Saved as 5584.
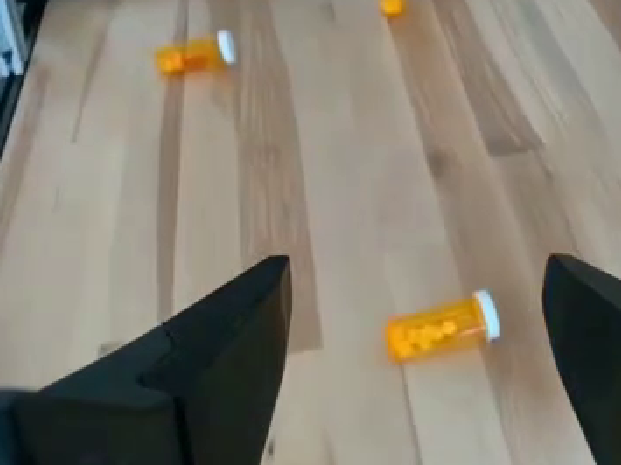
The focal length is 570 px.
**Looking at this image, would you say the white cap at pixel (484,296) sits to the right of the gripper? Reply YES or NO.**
YES

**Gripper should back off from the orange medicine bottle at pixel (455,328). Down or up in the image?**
up

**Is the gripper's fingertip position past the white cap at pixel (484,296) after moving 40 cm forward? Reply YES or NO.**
YES

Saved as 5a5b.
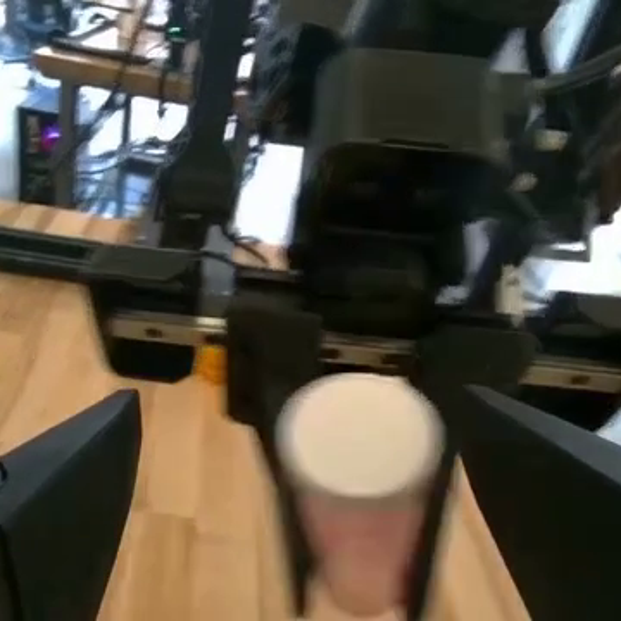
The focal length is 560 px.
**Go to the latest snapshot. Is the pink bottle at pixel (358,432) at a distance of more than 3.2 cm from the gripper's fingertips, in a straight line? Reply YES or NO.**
NO

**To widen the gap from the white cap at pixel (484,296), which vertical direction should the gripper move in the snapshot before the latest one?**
up

